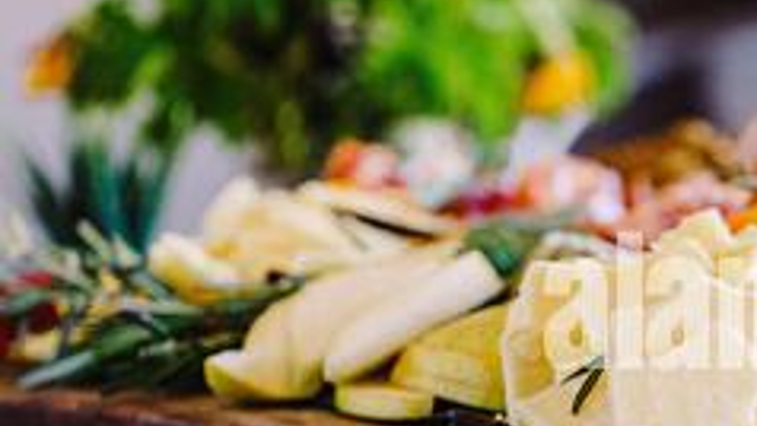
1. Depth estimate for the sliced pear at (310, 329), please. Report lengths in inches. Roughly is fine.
32 inches
